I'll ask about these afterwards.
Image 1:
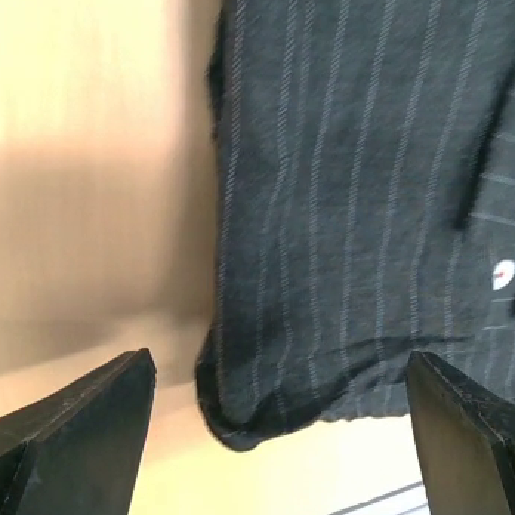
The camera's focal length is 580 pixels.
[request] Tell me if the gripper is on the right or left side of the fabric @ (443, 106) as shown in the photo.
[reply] left
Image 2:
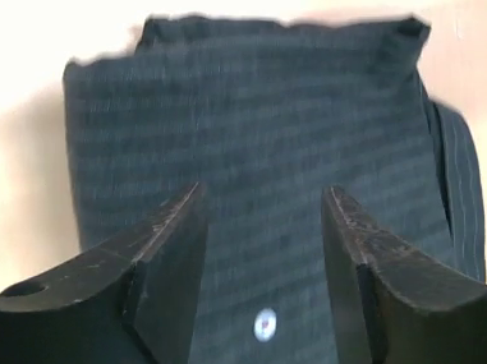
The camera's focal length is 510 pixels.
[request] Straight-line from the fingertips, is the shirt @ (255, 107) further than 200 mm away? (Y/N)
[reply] N
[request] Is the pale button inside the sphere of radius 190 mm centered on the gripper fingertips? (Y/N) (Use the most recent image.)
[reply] Y
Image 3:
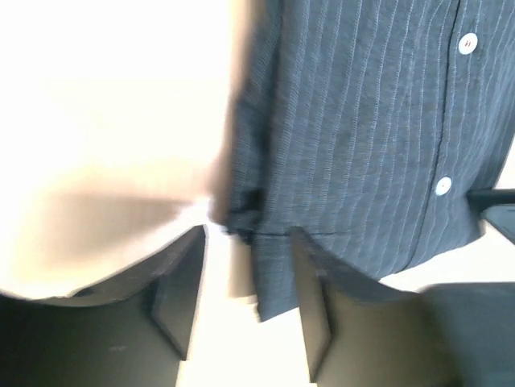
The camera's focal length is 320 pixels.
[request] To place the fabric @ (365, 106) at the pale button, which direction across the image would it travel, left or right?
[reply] right
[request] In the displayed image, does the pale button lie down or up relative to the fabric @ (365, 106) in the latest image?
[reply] up
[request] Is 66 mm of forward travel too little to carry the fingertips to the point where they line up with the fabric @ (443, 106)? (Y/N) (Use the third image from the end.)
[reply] N
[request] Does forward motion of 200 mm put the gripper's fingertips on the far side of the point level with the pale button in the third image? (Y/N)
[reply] Y
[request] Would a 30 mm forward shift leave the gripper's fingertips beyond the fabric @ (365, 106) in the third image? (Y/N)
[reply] N
